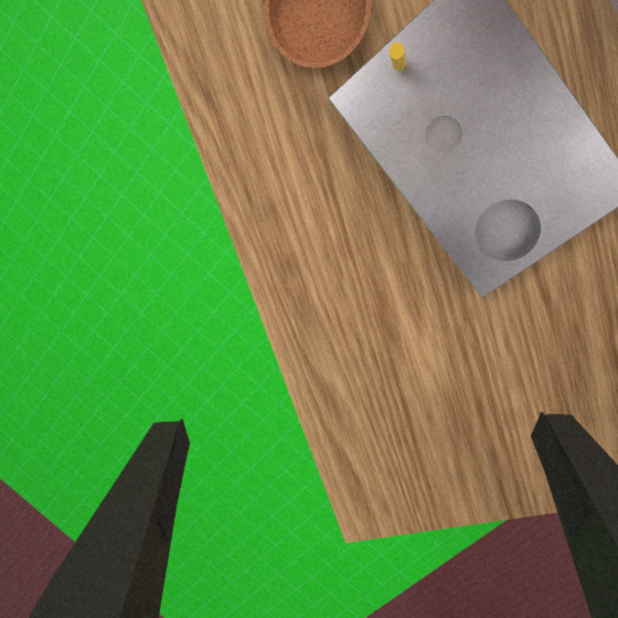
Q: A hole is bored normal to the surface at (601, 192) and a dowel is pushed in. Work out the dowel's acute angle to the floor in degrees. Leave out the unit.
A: 90
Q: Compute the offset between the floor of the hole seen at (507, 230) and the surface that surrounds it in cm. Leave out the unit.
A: 1.3
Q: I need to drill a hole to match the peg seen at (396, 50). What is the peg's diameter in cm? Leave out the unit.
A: 0.6
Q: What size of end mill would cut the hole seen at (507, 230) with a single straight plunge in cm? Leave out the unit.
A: 3.1
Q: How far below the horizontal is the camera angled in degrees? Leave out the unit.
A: 70
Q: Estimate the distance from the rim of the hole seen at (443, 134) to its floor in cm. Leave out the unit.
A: 0.3
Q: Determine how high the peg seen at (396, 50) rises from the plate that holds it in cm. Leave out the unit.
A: 3.3
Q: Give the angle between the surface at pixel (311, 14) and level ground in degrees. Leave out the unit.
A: 0
